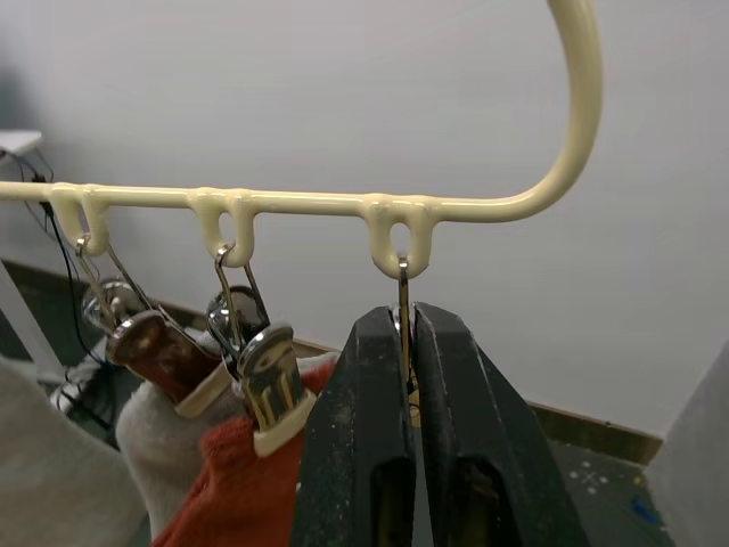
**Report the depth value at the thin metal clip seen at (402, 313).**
around 96 mm

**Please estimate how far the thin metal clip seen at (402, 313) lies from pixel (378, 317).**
around 10 mm

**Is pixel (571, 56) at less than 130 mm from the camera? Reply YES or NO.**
YES

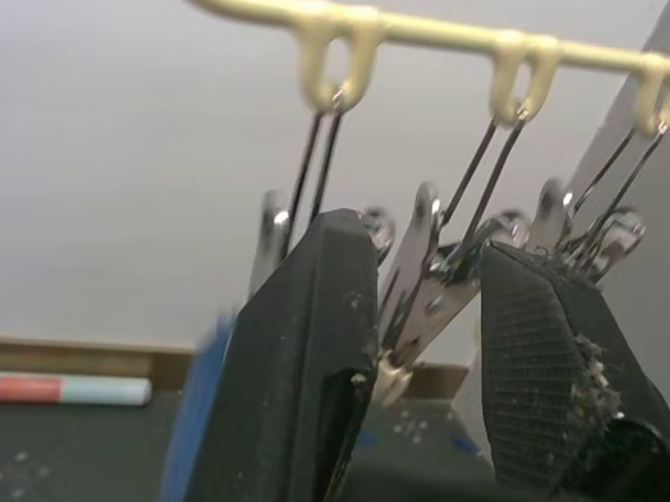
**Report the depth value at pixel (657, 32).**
around 870 mm

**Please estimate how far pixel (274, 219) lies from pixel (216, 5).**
around 69 mm

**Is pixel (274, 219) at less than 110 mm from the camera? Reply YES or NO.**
NO

